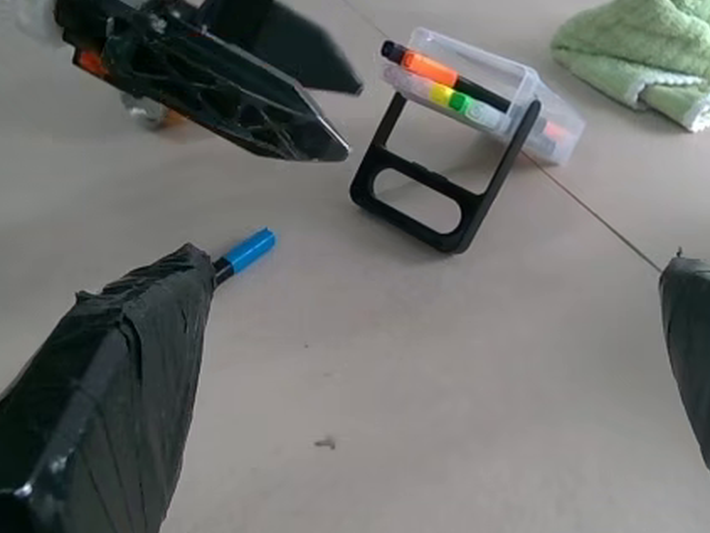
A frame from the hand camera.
Q1. From the camera, how far is the spot at pixel (500, 449)? No need to be exact. Say it as you would aloud.
A1. Twenty-six centimetres.

Q2. The spot at pixel (24, 259) vs the spot at pixel (42, 409): how much deeper into the scene is the first? No need to be exact. Say it as you would aloud.
A2. Twenty-six centimetres.

Q3. Compute the depth of the spot at pixel (582, 404) in camera coordinates. No need to be exact. Say it as you would aloud.
A3. Twenty-eight centimetres.

Q4. Find the depth of the spot at pixel (599, 446). No need to be exact. Say it as you would aloud.
A4. Twenty-six centimetres.

Q5. At what distance from the camera does the spot at pixel (579, 278) appear? No need to be exact. Say it as you would aloud.
A5. Thirty-four centimetres.

Q6. Depth reading at the spot at pixel (488, 266)? No need to be exact. Say it as you would aloud.
A6. Thirty-four centimetres.

Q7. What distance is there between the spot at pixel (42, 409) and the spot at pixel (500, 449)? No need to be exact. Say it as you would aloud.
A7. Twenty-two centimetres.

